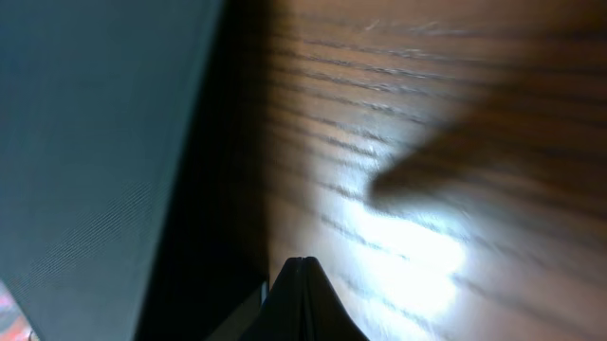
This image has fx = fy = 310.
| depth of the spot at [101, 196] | 4 inches |
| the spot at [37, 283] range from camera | 5 inches |
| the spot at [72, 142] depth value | 4 inches |
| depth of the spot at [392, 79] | 3 inches |
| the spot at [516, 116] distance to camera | 3 inches |
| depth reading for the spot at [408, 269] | 4 inches |
